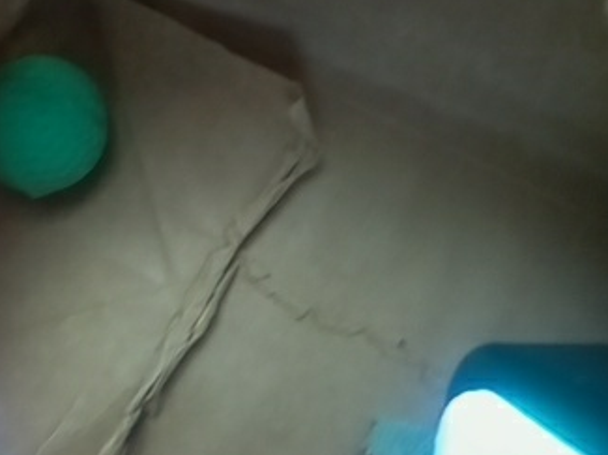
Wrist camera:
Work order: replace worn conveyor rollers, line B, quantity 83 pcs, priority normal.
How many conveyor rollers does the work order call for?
83 pcs

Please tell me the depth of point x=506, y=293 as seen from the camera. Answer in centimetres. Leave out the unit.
21

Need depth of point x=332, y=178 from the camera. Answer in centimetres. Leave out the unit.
21

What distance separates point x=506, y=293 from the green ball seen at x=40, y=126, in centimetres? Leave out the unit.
15

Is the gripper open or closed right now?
Can't tell from this view.

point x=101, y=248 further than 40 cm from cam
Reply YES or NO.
NO

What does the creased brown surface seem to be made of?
It seems to be made of brown paper.

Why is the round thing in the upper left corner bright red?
It's green, not red.

